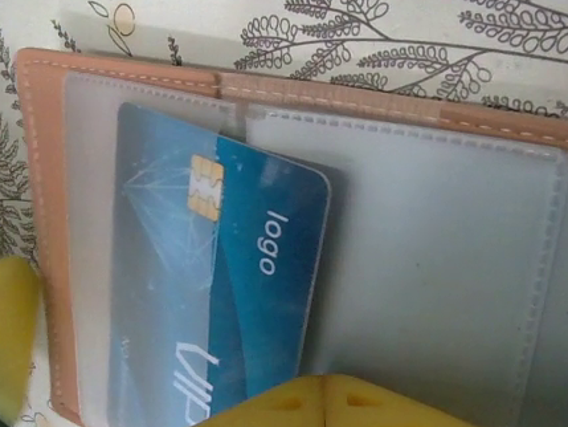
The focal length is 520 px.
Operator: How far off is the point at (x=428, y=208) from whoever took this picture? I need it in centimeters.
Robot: It's about 8.4 centimeters away.
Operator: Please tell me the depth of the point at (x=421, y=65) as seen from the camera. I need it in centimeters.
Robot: It's about 8.3 centimeters away.
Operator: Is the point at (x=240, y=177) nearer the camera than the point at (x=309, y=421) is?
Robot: no
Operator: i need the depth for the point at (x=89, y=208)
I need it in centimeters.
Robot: That's 13.1 centimeters.
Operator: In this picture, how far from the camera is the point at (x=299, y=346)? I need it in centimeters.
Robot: I'd say 9.9 centimeters.
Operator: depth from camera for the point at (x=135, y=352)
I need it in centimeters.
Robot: 12.7 centimeters, roughly.
